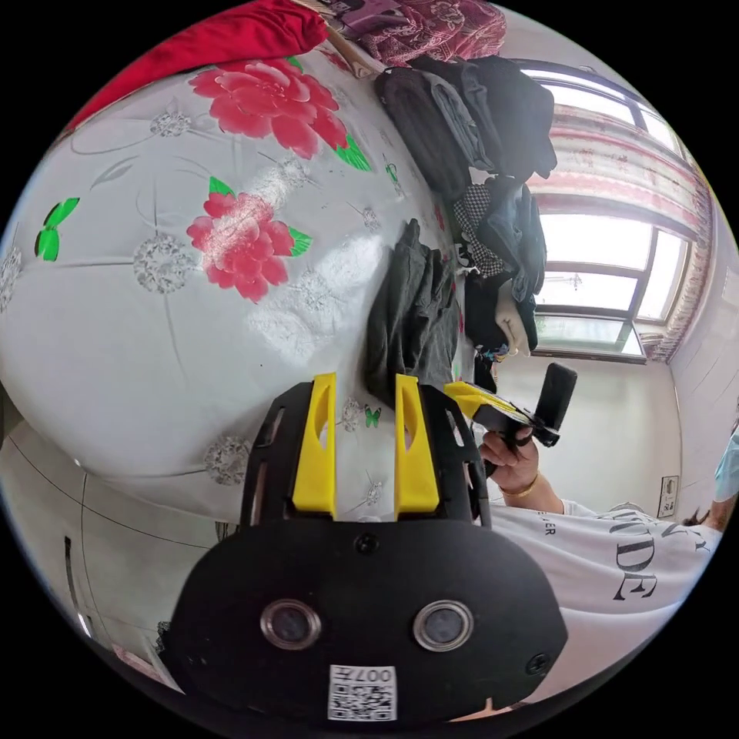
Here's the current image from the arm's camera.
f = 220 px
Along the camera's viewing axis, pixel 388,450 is 0.274 metres out.
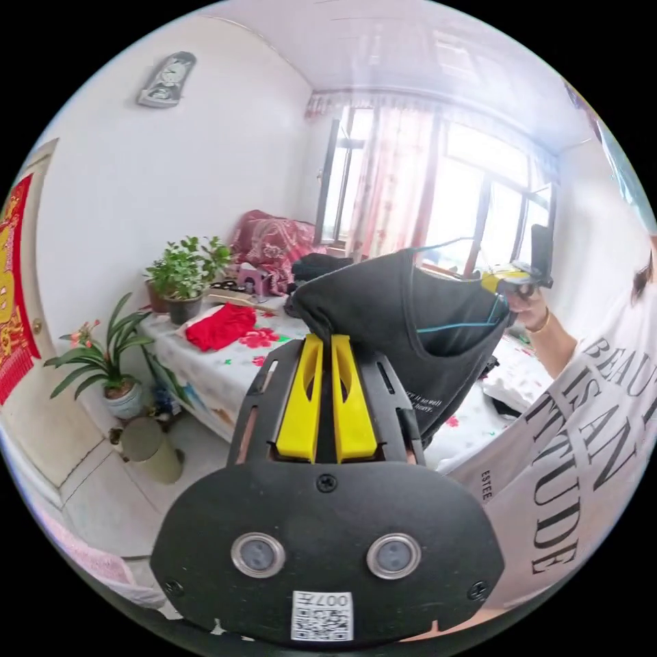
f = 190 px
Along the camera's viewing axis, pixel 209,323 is 0.802 metres out.
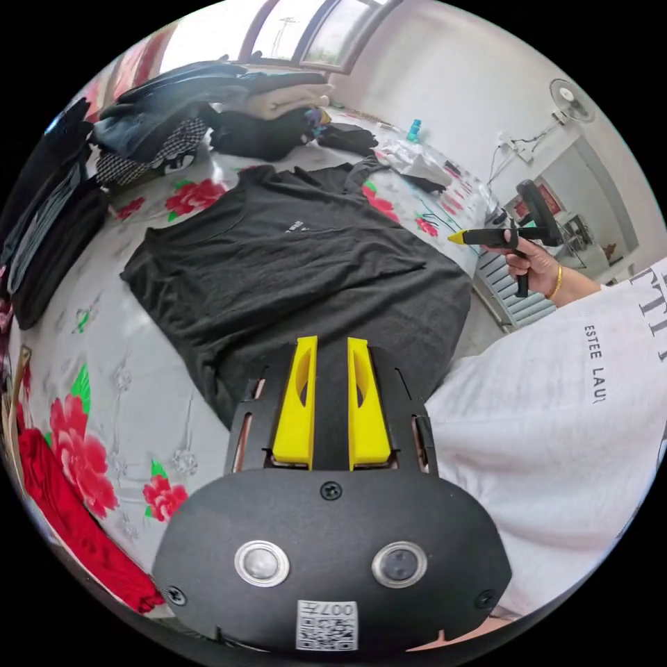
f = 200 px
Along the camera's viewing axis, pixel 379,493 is 0.044 metres out.
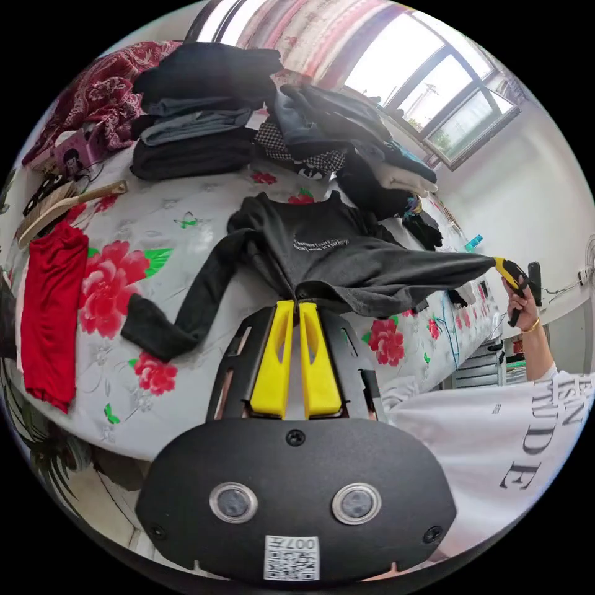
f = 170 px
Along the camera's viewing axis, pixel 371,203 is 0.554 metres out.
